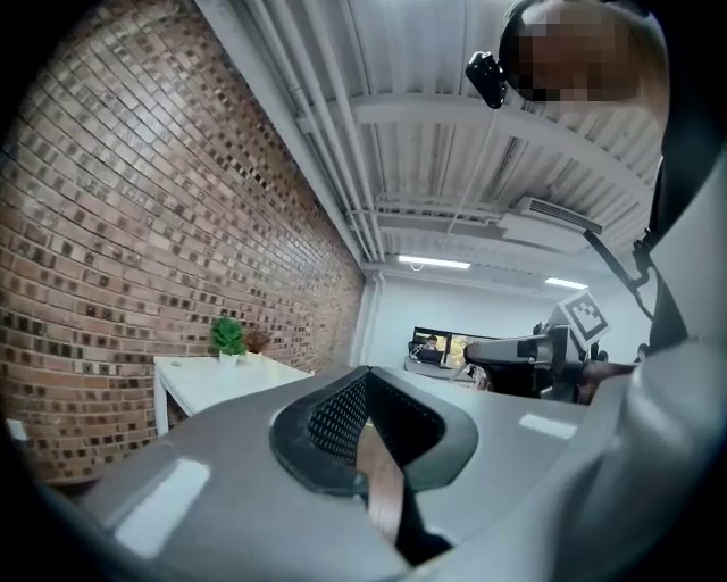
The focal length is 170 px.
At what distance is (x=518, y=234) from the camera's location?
179.0 centimetres

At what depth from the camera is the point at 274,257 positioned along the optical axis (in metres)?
1.248

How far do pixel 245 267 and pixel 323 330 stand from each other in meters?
1.507

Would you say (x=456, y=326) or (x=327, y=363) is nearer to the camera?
(x=327, y=363)

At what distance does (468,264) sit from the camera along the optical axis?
94.84 inches

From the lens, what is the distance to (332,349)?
2.696m

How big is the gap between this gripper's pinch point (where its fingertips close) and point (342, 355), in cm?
346.7

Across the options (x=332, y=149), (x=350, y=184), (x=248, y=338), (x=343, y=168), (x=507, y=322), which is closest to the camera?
(x=248, y=338)

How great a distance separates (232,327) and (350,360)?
344.3 cm

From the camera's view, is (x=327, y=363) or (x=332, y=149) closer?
(x=332, y=149)

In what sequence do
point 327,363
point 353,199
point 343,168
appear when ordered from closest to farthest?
point 343,168
point 353,199
point 327,363

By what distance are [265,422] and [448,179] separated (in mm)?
2370

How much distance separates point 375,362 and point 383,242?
2.576 meters

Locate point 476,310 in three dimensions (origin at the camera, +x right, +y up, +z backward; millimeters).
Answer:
(2537, -570, -3508)

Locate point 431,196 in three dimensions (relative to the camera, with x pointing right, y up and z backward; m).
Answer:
(0.839, 1.153, -1.975)

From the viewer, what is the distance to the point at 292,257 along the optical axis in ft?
4.808

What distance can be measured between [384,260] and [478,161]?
8.205 feet

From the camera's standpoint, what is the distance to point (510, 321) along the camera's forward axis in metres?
3.269

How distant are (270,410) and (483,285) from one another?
151.06 inches

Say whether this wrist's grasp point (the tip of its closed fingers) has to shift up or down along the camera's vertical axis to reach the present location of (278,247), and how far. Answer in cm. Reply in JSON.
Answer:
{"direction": "up", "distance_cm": 36.6}

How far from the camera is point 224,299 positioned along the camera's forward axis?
863 millimetres

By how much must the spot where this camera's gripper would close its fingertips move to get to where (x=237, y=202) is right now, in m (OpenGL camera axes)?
(-0.780, 0.558, -0.730)

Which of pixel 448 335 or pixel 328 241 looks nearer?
pixel 328 241

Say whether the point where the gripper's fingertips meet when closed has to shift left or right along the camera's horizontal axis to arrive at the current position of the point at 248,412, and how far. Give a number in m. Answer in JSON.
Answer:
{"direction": "left", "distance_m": 0.056}

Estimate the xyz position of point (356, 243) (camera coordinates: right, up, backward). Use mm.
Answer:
(-174, 785, -3130)

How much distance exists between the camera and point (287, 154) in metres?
1.117

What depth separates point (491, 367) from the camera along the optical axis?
171 millimetres
